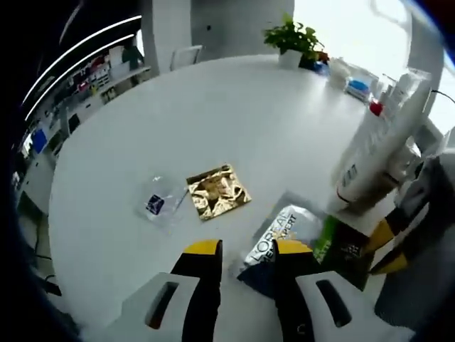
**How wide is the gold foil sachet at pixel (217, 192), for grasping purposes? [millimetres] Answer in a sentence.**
To fit around the gold foil sachet at pixel (217, 192), the fingers should spread 63 mm.

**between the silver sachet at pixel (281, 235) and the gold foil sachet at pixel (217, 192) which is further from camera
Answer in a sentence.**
Out of the silver sachet at pixel (281, 235) and the gold foil sachet at pixel (217, 192), the one further from the camera is the gold foil sachet.

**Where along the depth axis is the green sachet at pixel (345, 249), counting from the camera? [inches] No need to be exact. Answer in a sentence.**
The green sachet at pixel (345, 249) has a depth from the camera of 5 in.

